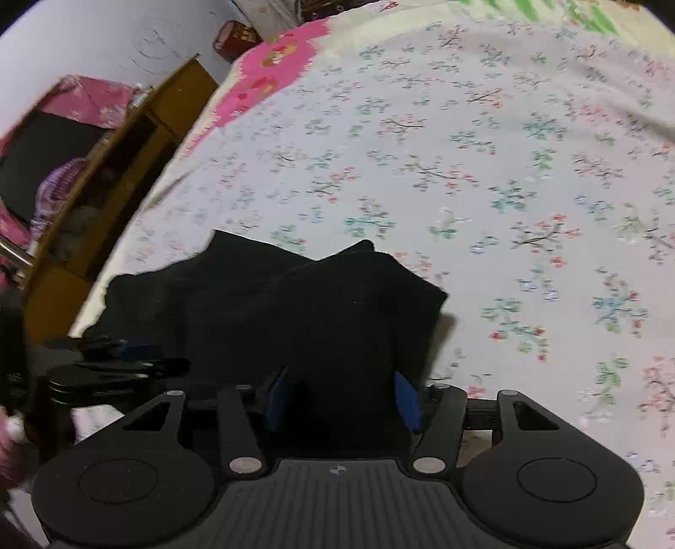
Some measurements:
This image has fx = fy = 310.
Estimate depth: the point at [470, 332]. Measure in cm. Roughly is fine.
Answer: 19 cm or so.
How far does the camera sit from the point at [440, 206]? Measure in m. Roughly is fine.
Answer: Estimated at 0.24 m.
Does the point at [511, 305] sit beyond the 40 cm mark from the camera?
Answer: no
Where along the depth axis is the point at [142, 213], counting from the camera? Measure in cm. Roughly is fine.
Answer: The point at [142, 213] sits about 53 cm away.
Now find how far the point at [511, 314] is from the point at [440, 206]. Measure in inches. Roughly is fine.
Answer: Around 4 in.
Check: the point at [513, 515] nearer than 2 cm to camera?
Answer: no
